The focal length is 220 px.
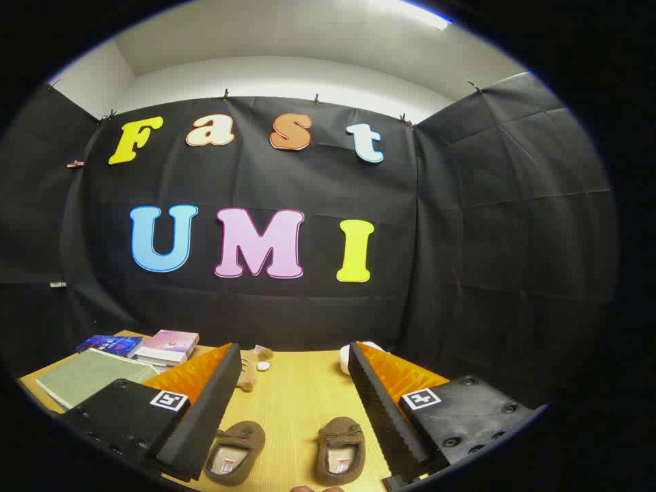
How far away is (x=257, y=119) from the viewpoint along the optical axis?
0.885 meters

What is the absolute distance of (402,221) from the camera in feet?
3.487

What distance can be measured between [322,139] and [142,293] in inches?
46.05

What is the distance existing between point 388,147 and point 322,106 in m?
0.432

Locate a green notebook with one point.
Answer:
[88, 376]

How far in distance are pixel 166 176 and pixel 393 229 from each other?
1.086m

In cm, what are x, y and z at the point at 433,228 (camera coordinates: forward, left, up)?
(100.4, -51.4, 10.0)

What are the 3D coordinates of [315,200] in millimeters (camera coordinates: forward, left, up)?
(939, 51, 223)

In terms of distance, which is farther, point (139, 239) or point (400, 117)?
point (400, 117)

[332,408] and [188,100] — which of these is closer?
[332,408]

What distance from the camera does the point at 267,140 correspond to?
0.896 meters

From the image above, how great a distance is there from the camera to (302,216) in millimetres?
918

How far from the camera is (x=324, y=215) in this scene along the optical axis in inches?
37.33

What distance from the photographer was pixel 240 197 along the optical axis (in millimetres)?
847

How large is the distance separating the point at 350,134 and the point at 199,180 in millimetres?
770

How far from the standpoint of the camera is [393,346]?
1.024 metres

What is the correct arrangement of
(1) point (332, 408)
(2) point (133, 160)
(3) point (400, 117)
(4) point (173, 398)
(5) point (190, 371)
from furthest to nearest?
(3) point (400, 117) → (2) point (133, 160) → (1) point (332, 408) → (5) point (190, 371) → (4) point (173, 398)

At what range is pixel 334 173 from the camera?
3.201 feet

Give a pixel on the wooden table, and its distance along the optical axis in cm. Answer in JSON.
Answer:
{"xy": [293, 402], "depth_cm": 43.2}
